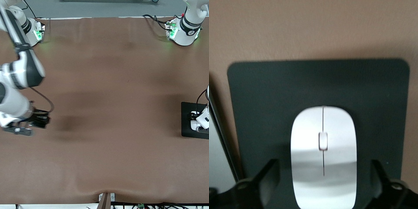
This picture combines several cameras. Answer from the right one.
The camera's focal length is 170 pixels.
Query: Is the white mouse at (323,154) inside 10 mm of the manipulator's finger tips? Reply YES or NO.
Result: NO
